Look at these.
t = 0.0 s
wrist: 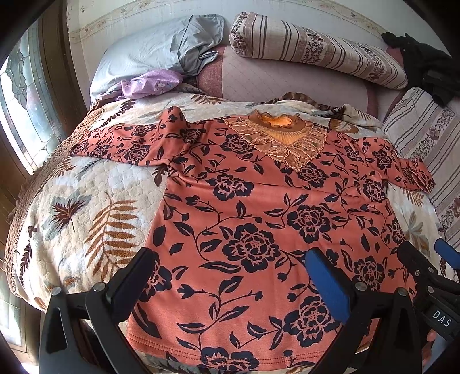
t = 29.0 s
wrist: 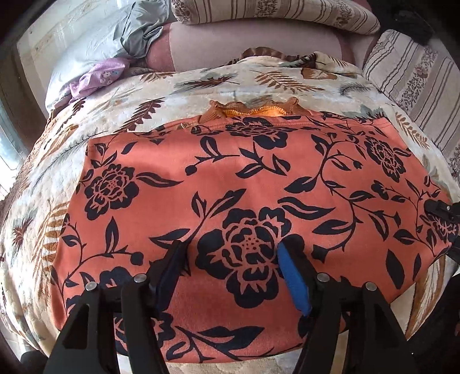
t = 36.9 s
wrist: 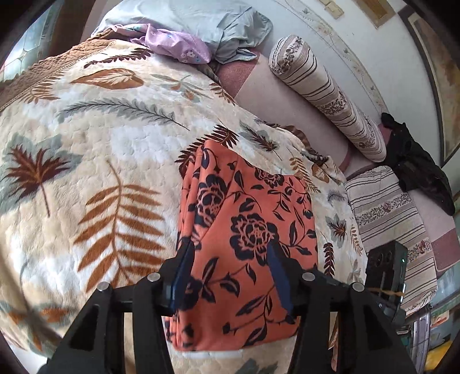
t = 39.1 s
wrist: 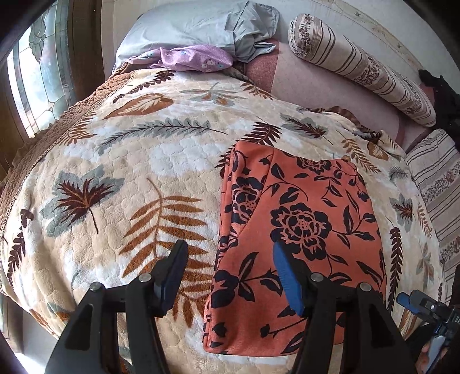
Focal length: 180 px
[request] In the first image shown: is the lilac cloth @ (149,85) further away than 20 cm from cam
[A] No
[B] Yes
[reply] B
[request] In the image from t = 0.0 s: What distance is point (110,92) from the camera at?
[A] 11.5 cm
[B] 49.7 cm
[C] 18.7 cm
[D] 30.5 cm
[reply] B
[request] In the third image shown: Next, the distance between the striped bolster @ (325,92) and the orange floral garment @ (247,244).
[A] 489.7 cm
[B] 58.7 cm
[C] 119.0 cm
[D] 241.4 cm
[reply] B
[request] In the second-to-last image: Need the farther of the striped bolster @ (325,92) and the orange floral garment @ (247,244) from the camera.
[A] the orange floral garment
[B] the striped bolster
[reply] B
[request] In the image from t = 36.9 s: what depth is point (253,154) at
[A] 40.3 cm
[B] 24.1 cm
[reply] A
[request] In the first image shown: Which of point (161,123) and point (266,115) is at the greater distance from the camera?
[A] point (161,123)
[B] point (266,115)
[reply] B
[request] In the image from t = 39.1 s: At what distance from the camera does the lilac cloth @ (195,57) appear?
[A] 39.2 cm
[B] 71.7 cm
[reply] A
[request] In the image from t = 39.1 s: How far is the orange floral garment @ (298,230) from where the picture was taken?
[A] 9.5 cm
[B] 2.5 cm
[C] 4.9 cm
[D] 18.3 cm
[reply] D
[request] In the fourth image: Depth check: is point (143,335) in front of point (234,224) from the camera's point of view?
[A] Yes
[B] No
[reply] A
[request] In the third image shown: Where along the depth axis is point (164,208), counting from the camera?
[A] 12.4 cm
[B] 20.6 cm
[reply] B
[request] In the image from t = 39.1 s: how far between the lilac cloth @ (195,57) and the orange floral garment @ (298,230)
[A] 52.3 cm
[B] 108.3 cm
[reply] A
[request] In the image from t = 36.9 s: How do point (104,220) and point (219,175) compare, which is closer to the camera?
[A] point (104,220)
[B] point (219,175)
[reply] A
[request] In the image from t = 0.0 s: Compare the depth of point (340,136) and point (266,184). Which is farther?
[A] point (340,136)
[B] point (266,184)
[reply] A
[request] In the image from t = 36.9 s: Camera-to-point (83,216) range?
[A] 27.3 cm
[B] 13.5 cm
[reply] B
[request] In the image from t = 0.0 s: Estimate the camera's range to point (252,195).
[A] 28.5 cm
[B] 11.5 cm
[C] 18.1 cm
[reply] A
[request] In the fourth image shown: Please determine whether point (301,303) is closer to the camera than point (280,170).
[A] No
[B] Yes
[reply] B
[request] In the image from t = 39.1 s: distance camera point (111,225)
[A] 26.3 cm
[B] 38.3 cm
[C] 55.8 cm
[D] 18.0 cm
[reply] D
